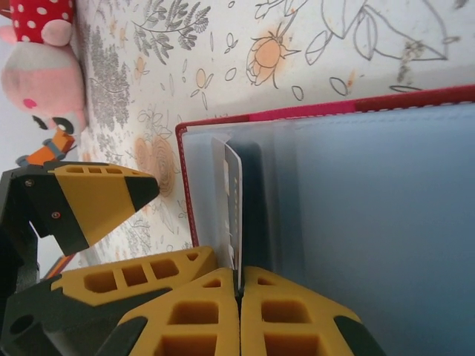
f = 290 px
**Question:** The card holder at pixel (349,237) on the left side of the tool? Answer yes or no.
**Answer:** No.

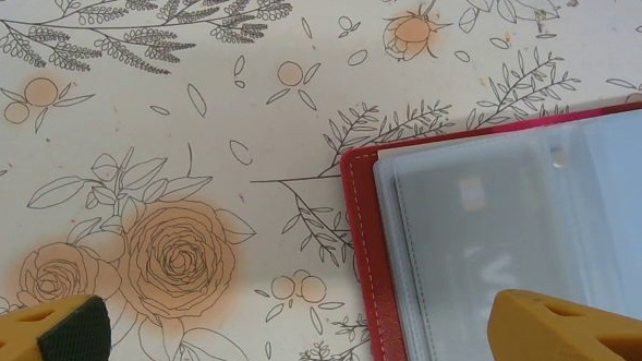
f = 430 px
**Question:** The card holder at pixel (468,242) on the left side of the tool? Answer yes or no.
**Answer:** No.

